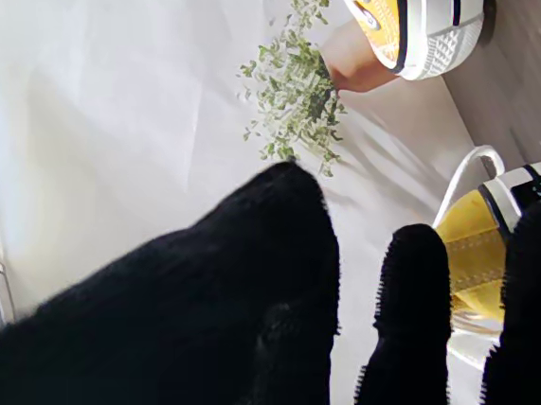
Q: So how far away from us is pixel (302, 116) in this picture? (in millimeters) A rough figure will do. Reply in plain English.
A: 543 millimetres, roughly.
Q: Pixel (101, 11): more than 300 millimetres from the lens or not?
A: Yes
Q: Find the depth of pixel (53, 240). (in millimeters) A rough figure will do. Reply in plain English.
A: Approximately 649 millimetres.
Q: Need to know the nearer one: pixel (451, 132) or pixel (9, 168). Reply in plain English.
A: It's pixel (451, 132).
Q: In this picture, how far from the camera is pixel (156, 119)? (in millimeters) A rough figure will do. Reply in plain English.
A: 614 millimetres or so.
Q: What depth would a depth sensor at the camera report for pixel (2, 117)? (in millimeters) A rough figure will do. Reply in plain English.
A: Close to 693 millimetres.
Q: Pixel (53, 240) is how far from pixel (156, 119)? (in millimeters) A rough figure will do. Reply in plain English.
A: That's roughly 182 millimetres.
